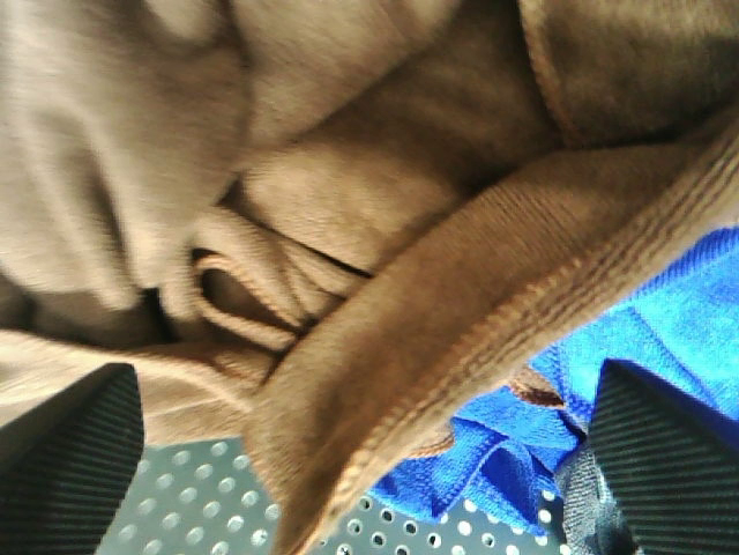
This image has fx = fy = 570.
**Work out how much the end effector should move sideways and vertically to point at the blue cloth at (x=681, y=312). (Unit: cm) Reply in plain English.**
Shift 8.2 cm to the right and 0.5 cm up.

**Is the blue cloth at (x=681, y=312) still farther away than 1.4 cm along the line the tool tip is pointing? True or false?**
True

